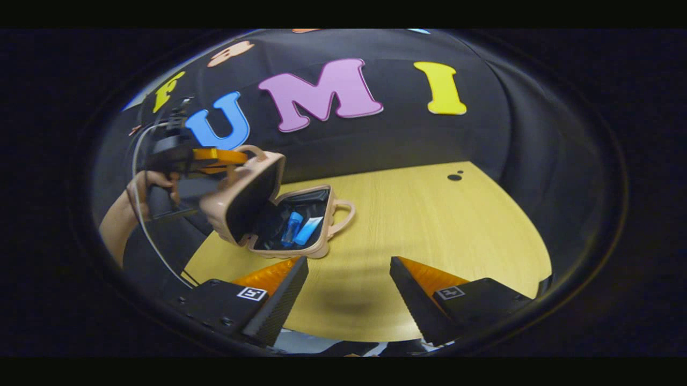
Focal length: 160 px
Prompt: what depth is the wooden table located at <429, 230> at
In millimeters, please. Return JSON.
Response: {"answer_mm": 356}

Prompt: How much distance separates the camera from the suitcase located at <301, 236>? In millimeters, please. Return JSON.
Response: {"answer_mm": 438}

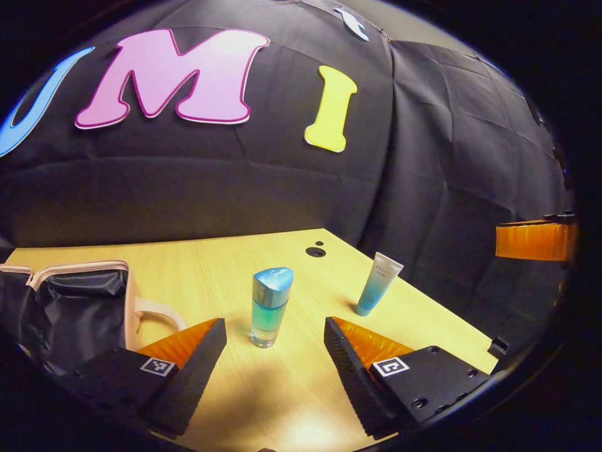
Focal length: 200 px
Prompt: what depth is the point at <352, 364> at
In millimeters, please. Return JSON.
Response: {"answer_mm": 76}

Prompt: How much distance separates the camera from the point at <256, 106>? In millimeters, please. Return JSON.
Response: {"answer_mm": 348}

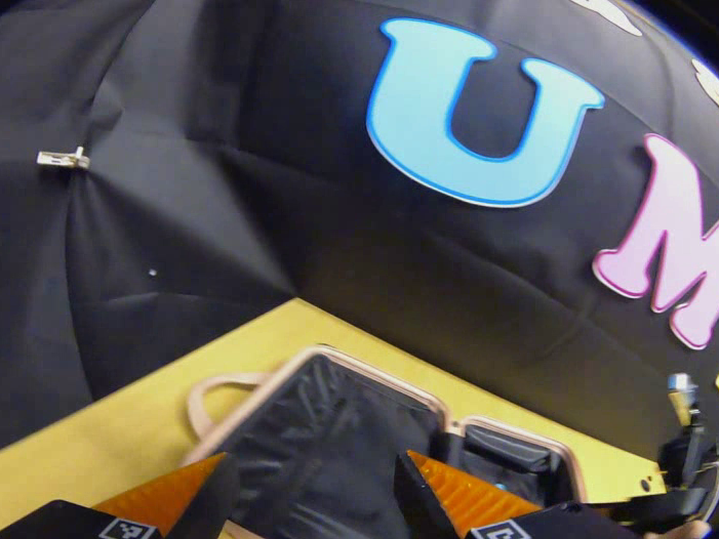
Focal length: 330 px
Prompt: what depth is the point at <273, 355> at
In millimeters, please. Return JSON.
Response: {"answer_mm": 485}

Prompt: How much distance separates the camera from the point at <380, 471>? In millimeters, please. Return JSON.
Response: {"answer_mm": 292}

